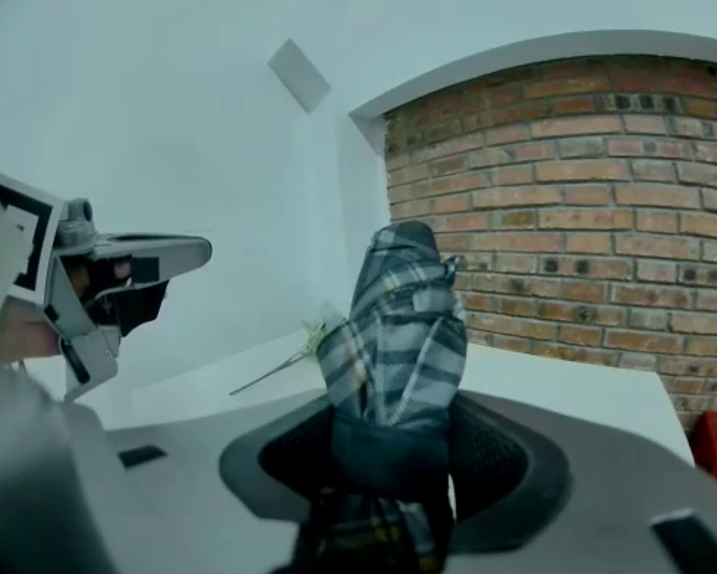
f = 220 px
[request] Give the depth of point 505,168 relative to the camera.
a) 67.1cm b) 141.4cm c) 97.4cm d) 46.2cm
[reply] d
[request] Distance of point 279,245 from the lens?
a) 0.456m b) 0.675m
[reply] b
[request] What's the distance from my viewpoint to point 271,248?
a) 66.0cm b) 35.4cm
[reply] a
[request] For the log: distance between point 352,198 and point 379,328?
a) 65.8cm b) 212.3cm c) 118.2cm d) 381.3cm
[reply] a
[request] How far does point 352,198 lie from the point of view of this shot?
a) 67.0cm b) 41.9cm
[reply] a
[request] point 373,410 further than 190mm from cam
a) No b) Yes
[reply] a
